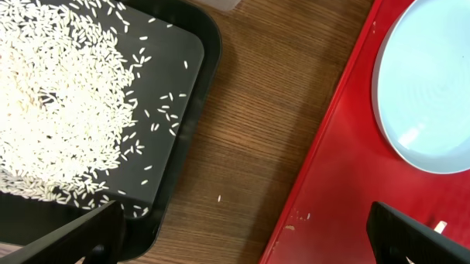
In tool terms, how much left/right and up/down until the tool tip points at the shallow black rectangular tray seen at (32, 217)?
A. 16 cm to the left and 7 cm up B. 16 cm to the right and 7 cm up C. 16 cm to the right and 7 cm down D. 16 cm to the left and 7 cm down
D
In tool terms, how much left/right and up/down until the tool tip points at the bowl seen at (434, 79)?
A. 18 cm to the right and 1 cm up B. 18 cm to the left and 1 cm up
A
How far must the end effector move forward until its tips are level with the shallow black rectangular tray seen at (32, 217)?
A. 3 cm B. 13 cm C. 7 cm
C
